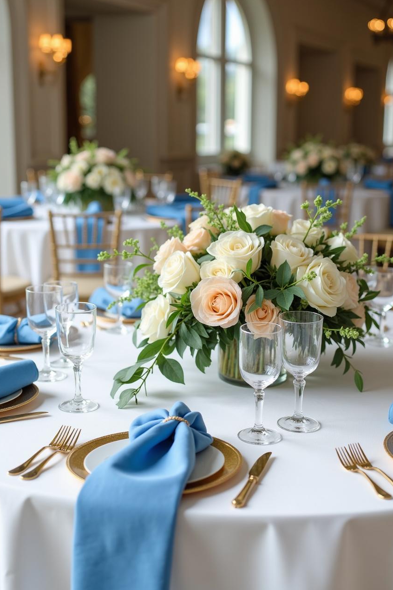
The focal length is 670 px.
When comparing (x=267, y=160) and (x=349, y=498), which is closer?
(x=349, y=498)

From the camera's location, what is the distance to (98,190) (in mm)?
4377

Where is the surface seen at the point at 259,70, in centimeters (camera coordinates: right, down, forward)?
(105, -370, 1113)

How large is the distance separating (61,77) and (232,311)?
637cm

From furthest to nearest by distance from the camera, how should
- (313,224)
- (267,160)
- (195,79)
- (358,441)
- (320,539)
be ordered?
(267,160) > (195,79) > (313,224) > (358,441) > (320,539)

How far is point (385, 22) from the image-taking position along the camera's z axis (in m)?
10.9

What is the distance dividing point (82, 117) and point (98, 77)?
225cm

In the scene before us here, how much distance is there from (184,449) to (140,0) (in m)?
8.03

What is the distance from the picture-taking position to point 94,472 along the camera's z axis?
1.02 meters

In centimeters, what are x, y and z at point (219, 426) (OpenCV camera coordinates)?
(4, 25, 130)

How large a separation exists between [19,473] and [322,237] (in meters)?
0.83

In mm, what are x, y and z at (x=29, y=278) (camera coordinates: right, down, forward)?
(-1017, -103, 4099)

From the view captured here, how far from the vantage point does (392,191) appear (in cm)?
688

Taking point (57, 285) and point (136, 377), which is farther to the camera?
point (57, 285)

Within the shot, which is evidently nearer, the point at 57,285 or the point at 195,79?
the point at 57,285

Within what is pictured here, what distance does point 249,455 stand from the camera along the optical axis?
3.89 feet

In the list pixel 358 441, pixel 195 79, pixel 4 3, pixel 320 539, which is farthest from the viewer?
pixel 195 79

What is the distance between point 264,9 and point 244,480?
10.5 m

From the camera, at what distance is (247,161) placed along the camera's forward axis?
30.8 ft

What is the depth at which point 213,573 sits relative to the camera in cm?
100

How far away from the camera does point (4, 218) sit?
4133mm

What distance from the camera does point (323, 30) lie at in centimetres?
1249

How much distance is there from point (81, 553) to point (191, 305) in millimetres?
571
